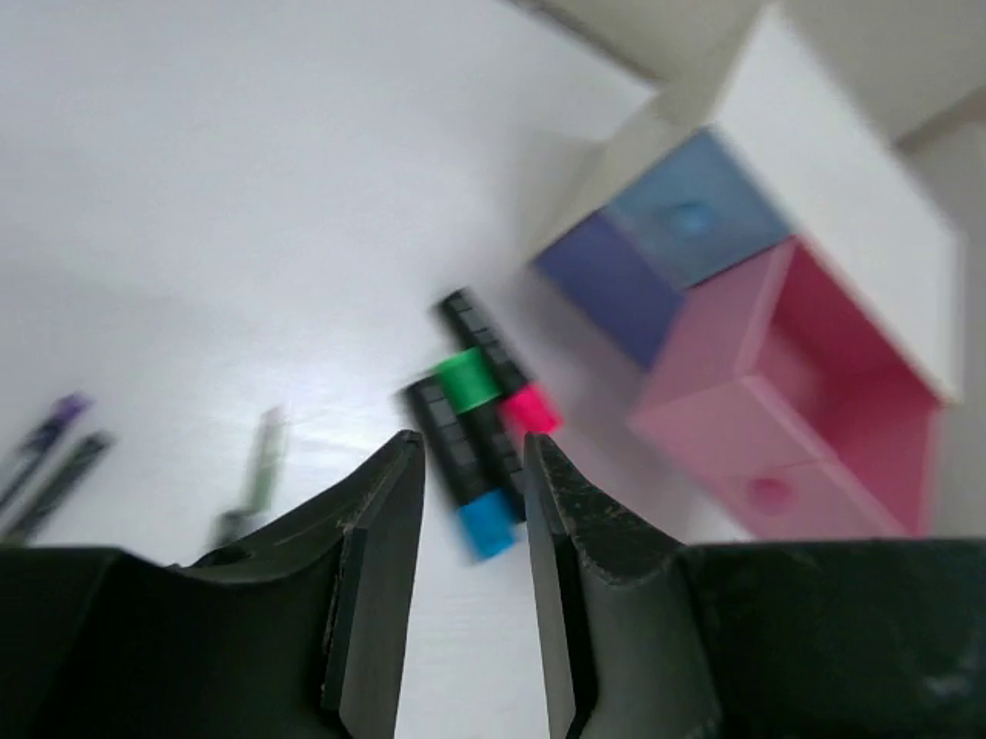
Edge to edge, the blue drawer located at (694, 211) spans 0.068 metres.
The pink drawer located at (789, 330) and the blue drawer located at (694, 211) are 0.129 metres apart.
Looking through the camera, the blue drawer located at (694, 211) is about 0.329 metres away.
